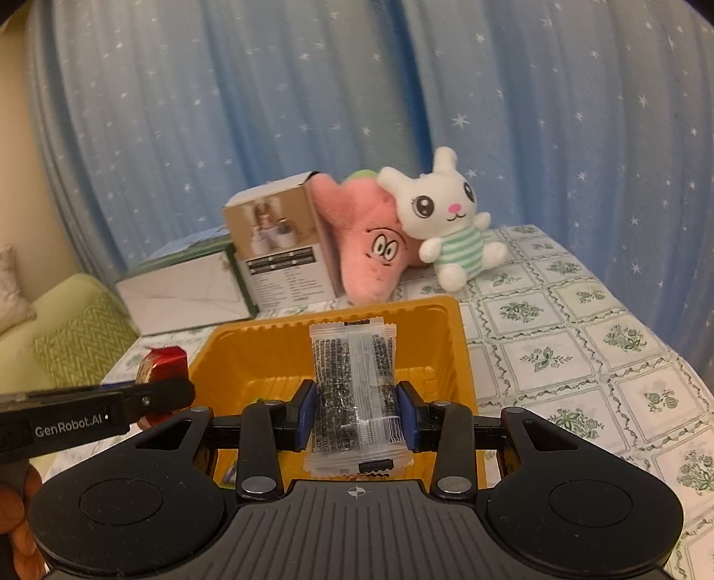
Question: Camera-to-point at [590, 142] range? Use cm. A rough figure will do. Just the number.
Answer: 49

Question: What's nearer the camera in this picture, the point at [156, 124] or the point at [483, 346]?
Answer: point at [483, 346]

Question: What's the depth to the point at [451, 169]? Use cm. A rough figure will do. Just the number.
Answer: 43

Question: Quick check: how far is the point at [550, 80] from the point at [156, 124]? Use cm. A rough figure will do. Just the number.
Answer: 100

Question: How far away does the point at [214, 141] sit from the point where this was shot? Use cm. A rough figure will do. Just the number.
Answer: 72

